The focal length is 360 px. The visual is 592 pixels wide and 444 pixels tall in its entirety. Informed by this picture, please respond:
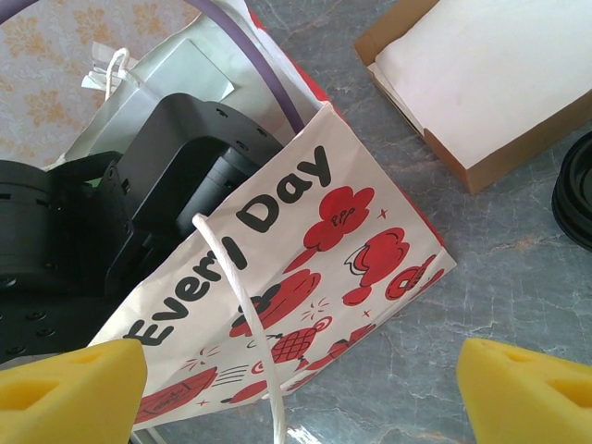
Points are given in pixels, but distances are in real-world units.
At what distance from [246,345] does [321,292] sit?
0.175 ft

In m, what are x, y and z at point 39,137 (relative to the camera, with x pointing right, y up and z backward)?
(-0.395, 0.124, -0.542)

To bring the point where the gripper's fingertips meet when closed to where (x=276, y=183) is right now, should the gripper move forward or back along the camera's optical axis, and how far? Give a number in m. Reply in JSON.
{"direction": "forward", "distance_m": 0.042}

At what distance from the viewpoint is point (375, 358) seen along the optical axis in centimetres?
33.8

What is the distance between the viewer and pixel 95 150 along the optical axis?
215mm

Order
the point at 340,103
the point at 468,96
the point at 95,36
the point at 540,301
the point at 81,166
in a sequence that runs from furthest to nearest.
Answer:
the point at 95,36
the point at 340,103
the point at 468,96
the point at 540,301
the point at 81,166

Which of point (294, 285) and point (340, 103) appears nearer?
point (294, 285)

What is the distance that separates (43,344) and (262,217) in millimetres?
107

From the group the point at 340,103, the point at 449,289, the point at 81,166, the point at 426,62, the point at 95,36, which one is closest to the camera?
the point at 81,166

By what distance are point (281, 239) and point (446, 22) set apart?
360mm

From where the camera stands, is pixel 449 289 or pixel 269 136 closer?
pixel 269 136

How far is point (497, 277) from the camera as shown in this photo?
309 millimetres

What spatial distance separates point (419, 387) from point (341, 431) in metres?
0.085

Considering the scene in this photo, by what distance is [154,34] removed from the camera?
620mm

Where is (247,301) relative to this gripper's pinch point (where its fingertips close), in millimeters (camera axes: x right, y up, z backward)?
(-18, 7, -31)

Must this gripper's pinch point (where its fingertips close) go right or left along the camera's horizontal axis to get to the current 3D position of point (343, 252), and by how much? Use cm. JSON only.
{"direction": "right", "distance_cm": 2.3}

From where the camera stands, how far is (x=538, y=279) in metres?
0.294

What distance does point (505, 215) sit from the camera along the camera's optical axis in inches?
12.66

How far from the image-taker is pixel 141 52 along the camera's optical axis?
614 mm

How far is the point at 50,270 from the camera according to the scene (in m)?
0.137

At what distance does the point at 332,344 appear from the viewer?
0.300 metres

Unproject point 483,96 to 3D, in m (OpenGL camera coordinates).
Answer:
(0.174, 0.116, -0.340)

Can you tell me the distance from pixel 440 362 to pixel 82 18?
657 millimetres

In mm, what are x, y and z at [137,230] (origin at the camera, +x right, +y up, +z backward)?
(-66, -5, -147)

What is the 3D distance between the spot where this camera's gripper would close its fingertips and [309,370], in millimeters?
250

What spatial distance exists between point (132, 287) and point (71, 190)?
60mm

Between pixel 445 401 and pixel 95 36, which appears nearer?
pixel 445 401
